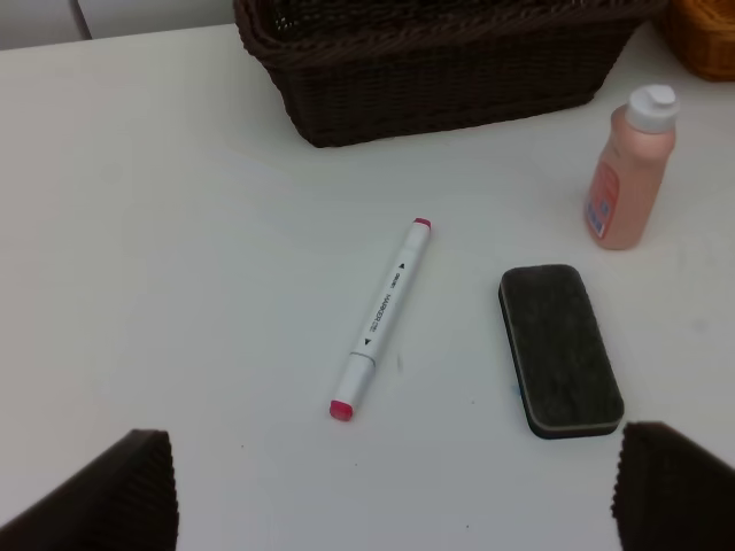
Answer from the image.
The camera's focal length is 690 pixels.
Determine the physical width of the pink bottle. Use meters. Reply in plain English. Approximately 0.039 m.
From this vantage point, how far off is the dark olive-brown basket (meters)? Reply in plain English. I'd say 0.499 m.
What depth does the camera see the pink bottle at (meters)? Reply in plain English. That's 0.431 m.
